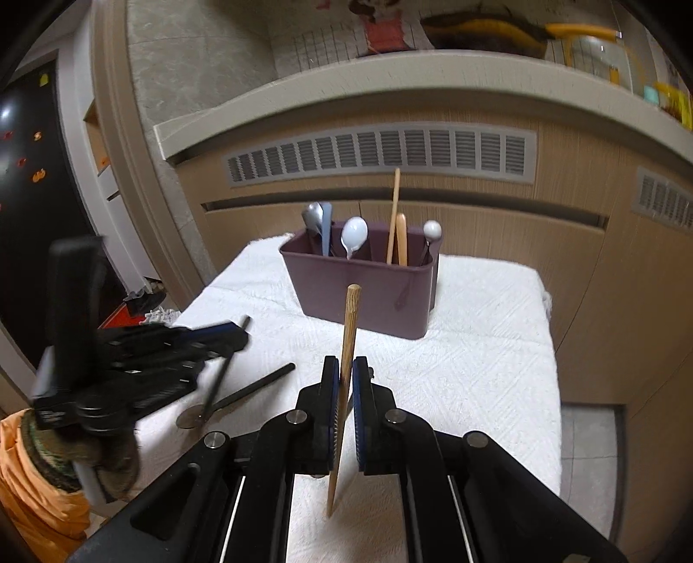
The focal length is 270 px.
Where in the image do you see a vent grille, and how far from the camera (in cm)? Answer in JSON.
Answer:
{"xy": [381, 156], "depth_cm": 36.9}

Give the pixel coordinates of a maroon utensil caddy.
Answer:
(364,286)

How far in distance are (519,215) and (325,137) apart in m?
0.331

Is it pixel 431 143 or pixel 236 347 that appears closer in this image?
pixel 236 347

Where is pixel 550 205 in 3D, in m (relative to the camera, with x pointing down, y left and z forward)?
(-0.134, -0.310, 0.298)

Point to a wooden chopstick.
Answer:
(344, 381)

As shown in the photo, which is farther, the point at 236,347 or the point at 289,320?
the point at 289,320

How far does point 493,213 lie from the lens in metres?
0.351

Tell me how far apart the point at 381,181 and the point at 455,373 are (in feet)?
0.998

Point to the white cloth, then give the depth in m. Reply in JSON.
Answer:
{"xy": [477, 347], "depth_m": 0.280}

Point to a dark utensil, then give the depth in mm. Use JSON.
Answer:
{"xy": [243, 390], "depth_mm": 284}

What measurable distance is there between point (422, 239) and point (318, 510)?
304 mm

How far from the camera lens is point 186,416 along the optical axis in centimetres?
26.0

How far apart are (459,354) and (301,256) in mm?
213

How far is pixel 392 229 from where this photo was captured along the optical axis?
309 mm

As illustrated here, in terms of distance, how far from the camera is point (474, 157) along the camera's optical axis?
0.311 meters

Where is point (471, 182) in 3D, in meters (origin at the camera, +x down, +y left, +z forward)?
(-0.164, -0.187, 0.336)

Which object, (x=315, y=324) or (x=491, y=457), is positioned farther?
(x=315, y=324)

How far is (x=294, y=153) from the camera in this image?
1.373 ft

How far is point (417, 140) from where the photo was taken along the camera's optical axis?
33.0cm

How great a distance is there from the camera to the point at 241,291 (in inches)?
17.51

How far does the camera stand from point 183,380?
125 mm
